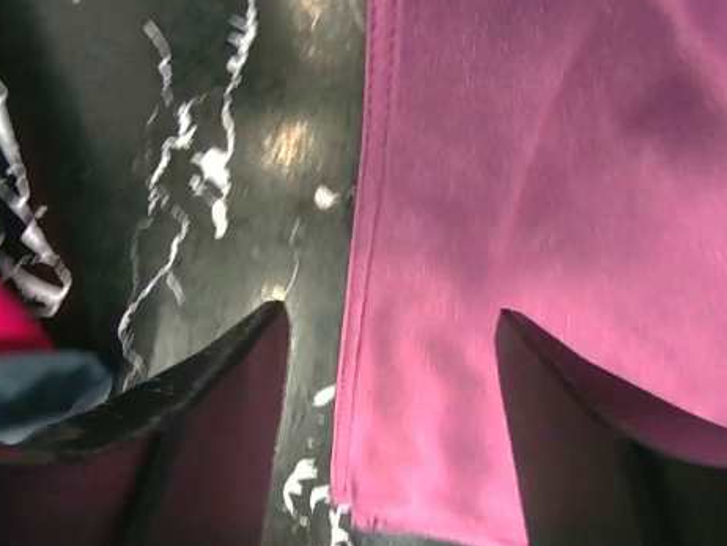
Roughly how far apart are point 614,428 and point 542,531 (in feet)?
0.120

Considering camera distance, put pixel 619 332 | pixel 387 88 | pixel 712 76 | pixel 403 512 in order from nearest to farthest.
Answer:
pixel 712 76
pixel 387 88
pixel 619 332
pixel 403 512

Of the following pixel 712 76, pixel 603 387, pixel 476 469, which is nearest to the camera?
pixel 603 387

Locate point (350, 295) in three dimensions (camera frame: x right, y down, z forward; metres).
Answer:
(-0.004, 0.006, 0.180)

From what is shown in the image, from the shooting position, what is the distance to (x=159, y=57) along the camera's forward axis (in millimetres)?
152

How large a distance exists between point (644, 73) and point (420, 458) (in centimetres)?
14.1

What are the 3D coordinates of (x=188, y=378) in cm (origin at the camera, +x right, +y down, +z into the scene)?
(-2.8, 1.7, 10.2)

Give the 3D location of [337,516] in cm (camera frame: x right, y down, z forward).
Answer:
(-1.0, 9.6, 24.7)

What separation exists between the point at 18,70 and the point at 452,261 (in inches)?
4.97

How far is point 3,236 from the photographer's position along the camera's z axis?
0.200 meters

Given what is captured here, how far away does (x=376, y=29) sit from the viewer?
0.135 metres

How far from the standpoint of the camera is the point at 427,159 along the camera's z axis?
5.88 inches

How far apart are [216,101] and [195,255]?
0.051 m

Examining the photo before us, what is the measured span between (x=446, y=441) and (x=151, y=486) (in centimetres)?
14.3

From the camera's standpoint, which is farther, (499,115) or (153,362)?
(153,362)

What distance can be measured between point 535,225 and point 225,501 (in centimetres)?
9.5

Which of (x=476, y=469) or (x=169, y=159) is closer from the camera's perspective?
(x=169, y=159)

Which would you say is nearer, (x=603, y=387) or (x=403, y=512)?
(x=603, y=387)

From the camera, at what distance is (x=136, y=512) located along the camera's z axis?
2.71 inches

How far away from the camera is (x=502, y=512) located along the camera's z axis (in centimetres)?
21.6

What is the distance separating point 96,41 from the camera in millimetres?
154

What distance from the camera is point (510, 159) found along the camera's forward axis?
0.471 feet

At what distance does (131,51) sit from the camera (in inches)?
6.04
